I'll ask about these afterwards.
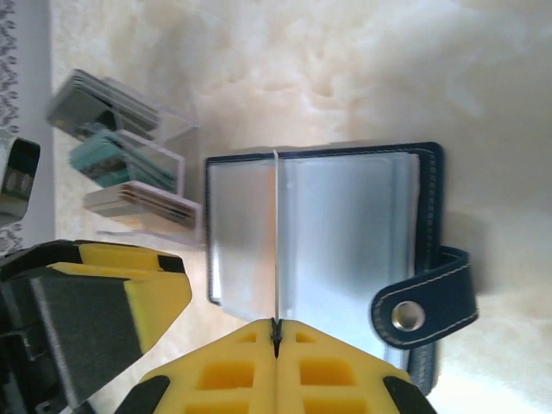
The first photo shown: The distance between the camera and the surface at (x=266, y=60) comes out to 20.0 centimetres.
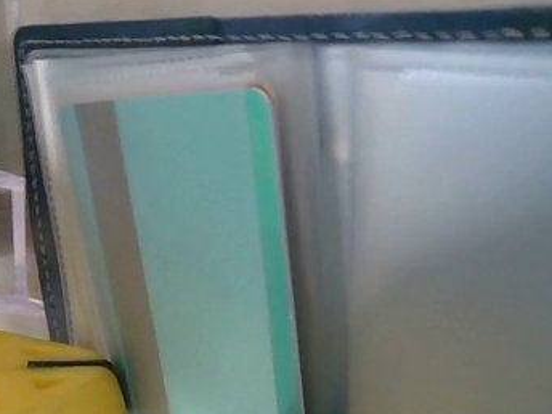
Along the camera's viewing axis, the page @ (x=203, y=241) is 9.7 centimetres out.
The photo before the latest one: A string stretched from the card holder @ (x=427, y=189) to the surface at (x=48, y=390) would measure 18.1 centimetres.
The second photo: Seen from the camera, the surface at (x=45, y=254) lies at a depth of 13.1 centimetres.
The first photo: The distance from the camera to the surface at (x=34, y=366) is 14.3 centimetres.
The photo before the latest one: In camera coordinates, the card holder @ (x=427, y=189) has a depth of 13.2 centimetres.
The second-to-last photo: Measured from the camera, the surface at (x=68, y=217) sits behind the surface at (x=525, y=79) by 40.6 centimetres.
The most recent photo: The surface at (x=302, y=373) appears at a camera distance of 9.2 centimetres.
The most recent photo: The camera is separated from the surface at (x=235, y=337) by 9.6 centimetres.
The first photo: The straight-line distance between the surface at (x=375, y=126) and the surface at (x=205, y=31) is 16.0 centimetres.
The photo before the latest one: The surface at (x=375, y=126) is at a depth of 15.3 centimetres.
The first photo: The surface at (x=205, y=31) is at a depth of 24.3 centimetres.
